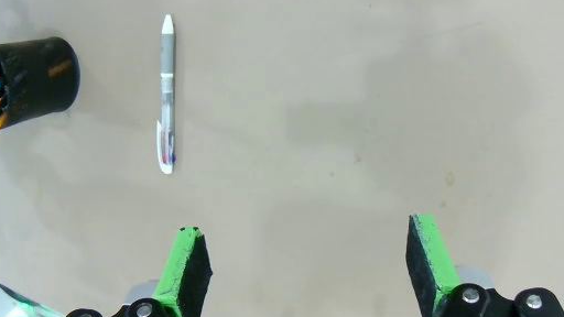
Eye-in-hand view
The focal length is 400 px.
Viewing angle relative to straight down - 22°
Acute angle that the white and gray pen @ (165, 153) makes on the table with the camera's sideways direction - 86°
